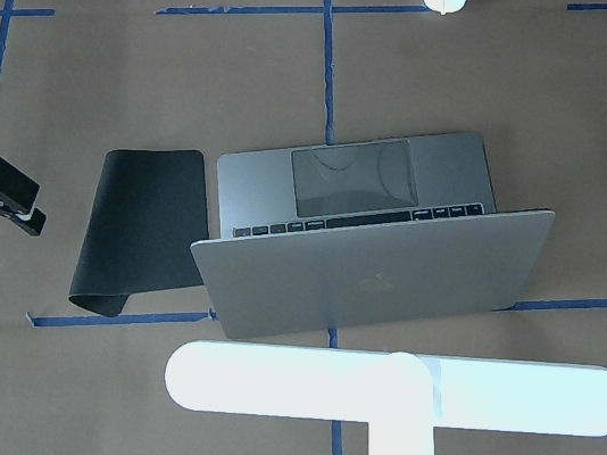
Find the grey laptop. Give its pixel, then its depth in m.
(315, 239), 0.648 m
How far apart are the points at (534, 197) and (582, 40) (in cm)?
24.0
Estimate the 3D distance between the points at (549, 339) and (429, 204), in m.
0.197
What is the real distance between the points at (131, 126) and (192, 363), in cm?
52.8
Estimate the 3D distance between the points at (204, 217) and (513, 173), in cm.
35.8
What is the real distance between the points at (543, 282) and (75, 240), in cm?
51.2
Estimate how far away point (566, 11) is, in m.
1.016
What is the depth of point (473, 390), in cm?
46.5
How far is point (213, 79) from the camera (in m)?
0.955
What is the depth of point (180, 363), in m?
0.462
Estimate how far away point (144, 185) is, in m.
0.882
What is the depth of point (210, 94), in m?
0.940
